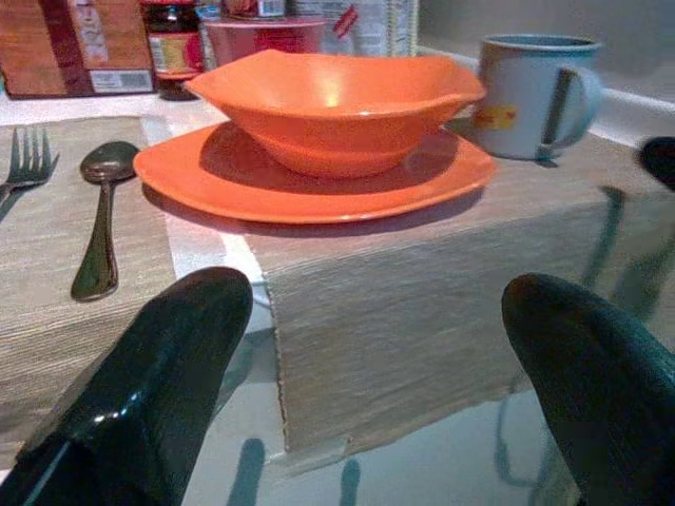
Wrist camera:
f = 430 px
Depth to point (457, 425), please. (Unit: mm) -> ~380 millimeters
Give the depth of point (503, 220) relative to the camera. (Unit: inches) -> ~9.5 inches
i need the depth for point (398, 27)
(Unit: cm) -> ~49.2 centimeters
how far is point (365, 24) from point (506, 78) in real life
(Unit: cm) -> ~25.2 centimeters
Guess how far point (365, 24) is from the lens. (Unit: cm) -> ~48.4 centimeters
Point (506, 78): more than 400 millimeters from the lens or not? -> No
